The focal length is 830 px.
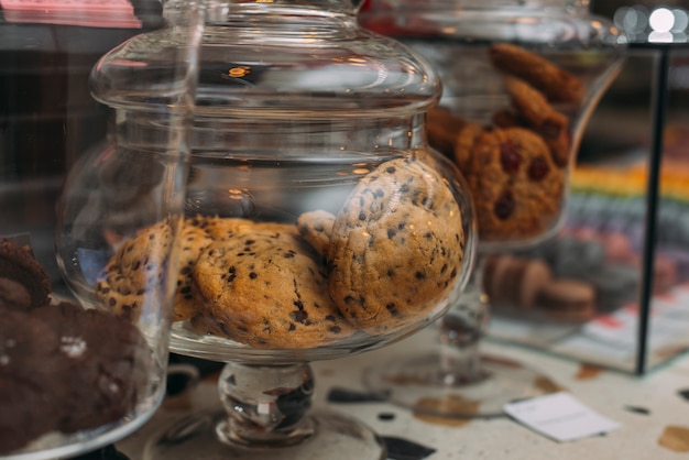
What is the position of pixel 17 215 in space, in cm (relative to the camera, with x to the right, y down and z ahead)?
(-17, -1, 42)

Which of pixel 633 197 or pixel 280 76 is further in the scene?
pixel 633 197

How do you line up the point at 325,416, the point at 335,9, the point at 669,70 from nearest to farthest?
the point at 335,9
the point at 325,416
the point at 669,70

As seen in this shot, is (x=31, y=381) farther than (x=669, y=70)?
No

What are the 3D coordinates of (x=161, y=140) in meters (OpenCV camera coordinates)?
(-0.10, -0.05, 0.45)

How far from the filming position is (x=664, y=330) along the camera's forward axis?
926mm

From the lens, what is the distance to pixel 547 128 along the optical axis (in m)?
0.73

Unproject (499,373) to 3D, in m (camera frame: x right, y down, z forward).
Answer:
(0.16, 0.15, 0.84)

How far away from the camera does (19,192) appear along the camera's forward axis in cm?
42

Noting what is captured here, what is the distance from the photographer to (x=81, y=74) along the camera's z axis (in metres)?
0.45

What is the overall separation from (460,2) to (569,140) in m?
0.16

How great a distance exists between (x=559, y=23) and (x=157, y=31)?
17.5 inches

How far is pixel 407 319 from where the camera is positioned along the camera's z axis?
0.52 m

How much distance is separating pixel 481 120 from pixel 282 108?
0.29 m

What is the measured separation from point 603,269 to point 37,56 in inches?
30.4

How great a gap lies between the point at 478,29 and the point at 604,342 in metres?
0.38

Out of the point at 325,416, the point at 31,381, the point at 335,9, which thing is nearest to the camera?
the point at 31,381

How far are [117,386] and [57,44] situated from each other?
186 millimetres

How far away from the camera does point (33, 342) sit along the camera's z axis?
36cm

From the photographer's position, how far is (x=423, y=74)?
1.78ft

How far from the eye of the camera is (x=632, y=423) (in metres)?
0.72

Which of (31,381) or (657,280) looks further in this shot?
(657,280)

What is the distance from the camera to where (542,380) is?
32.7 inches
